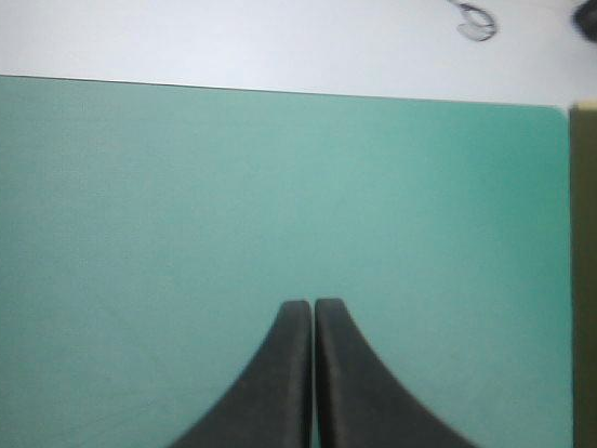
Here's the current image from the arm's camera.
**Question:** What distance is the point at <234, 119> from the camera at? (Unit: millimeters) Format: JSON
**Answer:** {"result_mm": 593}

**Question:** Could you tell me how far apart the point at <196, 215> and the point at <231, 235> really are? (Unit: millimeters) Format: JSON
**Answer:** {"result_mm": 38}

**Question:** Tell me the distance from the camera to the point at <231, 235>. (Unit: millimeters) Format: JSON
**Answer:** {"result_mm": 511}

**Question:** Between the point at <85, 443> and the point at <326, 315>, what's closest to the camera? Format: JSON
**Answer:** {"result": "point at <326, 315>"}

**Question:** For this image, determine the depth of the point at <0, 372>. (Unit: millimeters) Format: JSON
**Answer:** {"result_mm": 378}

**Question:** The point at <85, 443> and the point at <334, 414>: distance? (Unit: millimeters) Format: JSON
**Answer:** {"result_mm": 355}

**Question:** Determine the distance from the point at <0, 372> to the point at <326, 315>. (Unit: millimeters) Format: JSON
**Answer:** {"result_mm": 351}

